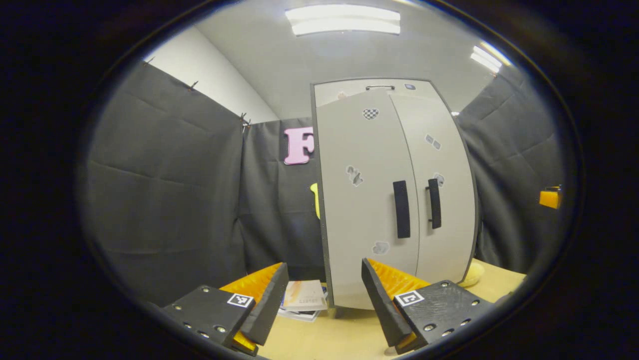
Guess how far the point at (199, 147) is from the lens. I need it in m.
0.782 metres
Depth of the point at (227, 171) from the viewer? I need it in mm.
1010 millimetres
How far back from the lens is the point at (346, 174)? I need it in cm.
47.5 centimetres
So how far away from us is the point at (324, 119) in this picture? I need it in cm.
53.1 centimetres
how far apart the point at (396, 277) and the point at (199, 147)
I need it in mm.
1127 millimetres
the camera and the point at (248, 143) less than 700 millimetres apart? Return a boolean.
false
